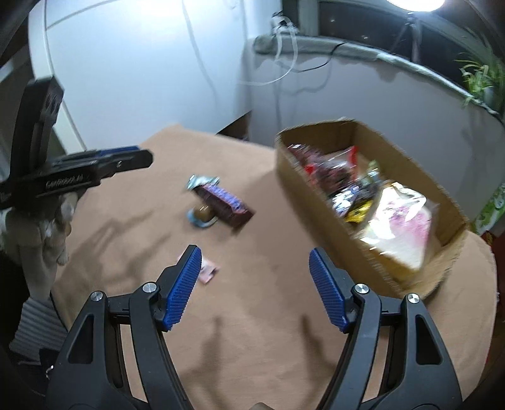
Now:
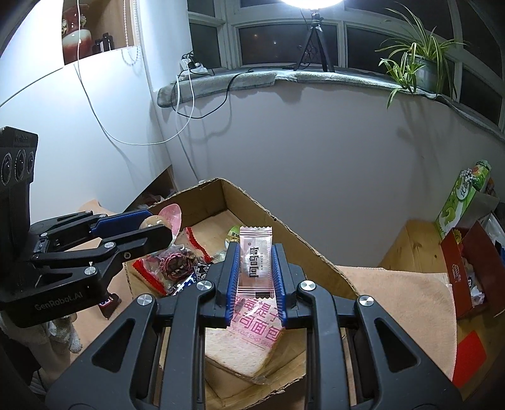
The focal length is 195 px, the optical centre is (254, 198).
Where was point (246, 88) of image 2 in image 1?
[349, 57]
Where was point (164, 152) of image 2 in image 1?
[248, 97]
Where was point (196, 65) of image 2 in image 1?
[289, 24]
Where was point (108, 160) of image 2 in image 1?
[198, 89]
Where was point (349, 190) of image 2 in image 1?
hidden
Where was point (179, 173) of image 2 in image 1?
[258, 120]
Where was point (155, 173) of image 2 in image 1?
[237, 114]
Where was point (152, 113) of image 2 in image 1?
[244, 58]
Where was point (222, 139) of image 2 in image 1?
[315, 95]
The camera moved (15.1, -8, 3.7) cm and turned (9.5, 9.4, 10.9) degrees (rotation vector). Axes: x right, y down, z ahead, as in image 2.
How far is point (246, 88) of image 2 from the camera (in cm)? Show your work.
In image 1: (349, 57)
Lens distortion: too large to triangulate
Estimated depth ~ 48.2 cm
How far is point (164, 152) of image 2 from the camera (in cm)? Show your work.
In image 1: (248, 97)
Lens distortion: too large to triangulate
Estimated depth ~ 71.3 cm
